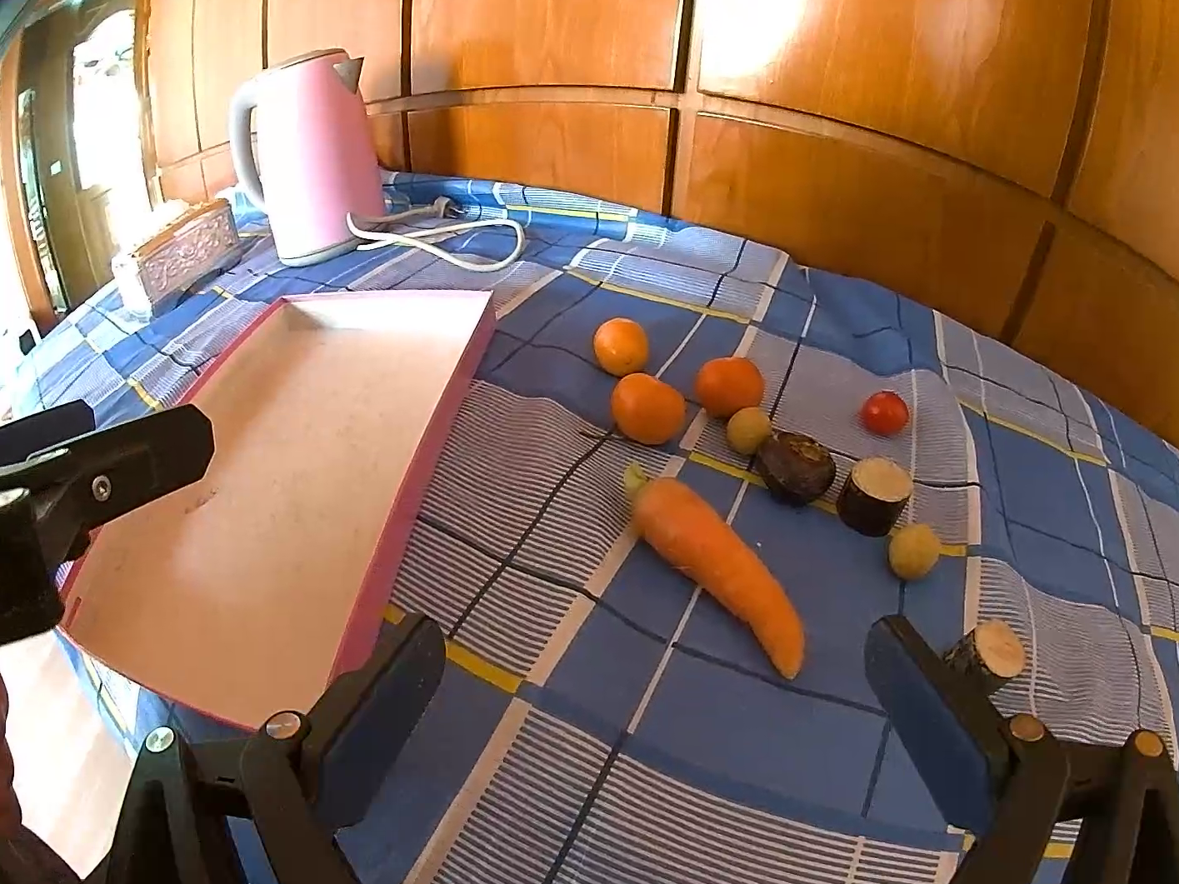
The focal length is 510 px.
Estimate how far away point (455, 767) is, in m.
0.14
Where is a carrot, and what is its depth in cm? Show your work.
Pixel: (671, 516)
Edge pixels: (698, 584), (741, 540)
Apparent size = √((741 − 698)² + (584 − 540)²) = 62 px
Physical size ≈ 2.5 cm
Depth = focal length × physical size / apparent size = 510 × 2.5 / 62 = 20.6 cm
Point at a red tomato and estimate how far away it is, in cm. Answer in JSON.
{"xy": [884, 412], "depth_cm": 29.9}
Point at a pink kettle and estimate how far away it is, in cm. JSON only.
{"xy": [320, 167], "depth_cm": 38.2}
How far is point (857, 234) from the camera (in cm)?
44.3
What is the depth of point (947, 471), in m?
0.28
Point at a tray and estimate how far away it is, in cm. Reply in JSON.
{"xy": [237, 591], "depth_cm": 17.2}
